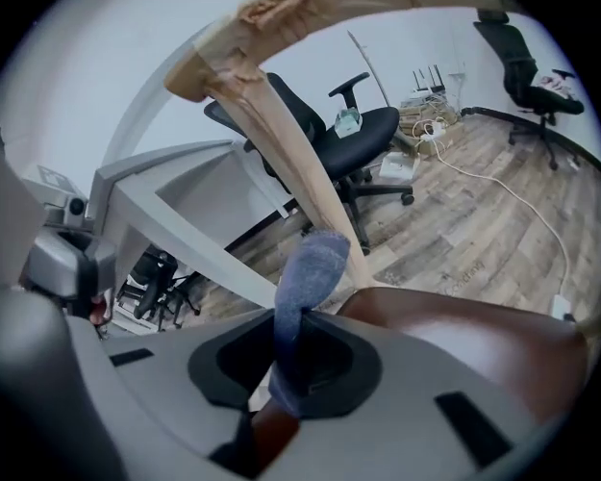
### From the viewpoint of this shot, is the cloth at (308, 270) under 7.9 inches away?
yes

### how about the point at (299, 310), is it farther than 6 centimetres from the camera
yes

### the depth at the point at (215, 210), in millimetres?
1113 millimetres

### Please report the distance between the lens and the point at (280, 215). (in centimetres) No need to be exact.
129 centimetres

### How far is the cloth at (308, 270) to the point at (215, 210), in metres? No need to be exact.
1.28 metres

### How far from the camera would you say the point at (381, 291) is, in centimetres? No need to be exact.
16 centimetres

